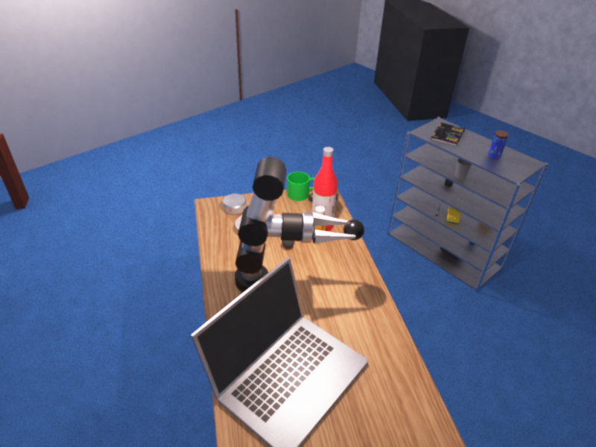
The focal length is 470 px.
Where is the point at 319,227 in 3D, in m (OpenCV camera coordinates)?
(0.071, 0.013, 1.515)

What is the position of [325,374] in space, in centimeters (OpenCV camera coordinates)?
(6.9, 37.2, 115.9)

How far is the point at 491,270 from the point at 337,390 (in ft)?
6.12

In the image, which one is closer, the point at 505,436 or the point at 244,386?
the point at 244,386

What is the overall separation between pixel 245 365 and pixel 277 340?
11.5 centimetres

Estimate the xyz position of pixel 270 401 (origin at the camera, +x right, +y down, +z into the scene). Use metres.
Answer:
(-0.063, 0.417, 1.097)

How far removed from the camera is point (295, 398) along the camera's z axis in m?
1.11

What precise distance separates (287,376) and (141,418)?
1.11 meters

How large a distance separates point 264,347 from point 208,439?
3.094 feet

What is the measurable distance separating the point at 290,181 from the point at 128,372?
46.11 inches

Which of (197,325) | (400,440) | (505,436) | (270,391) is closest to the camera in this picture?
(400,440)

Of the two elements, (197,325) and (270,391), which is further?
(197,325)

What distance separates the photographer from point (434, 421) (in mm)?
1086

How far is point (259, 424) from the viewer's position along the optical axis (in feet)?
3.46

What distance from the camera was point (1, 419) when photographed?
193.7cm

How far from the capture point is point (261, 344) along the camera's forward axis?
1.18 metres

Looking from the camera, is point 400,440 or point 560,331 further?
point 560,331

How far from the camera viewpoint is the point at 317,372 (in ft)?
3.81

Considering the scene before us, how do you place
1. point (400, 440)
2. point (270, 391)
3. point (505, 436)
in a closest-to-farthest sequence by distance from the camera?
point (400, 440), point (270, 391), point (505, 436)

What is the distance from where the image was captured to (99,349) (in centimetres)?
221.3

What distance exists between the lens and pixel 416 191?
279.2 centimetres

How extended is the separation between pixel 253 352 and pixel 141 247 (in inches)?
71.05

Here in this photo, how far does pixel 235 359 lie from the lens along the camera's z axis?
111.8 centimetres
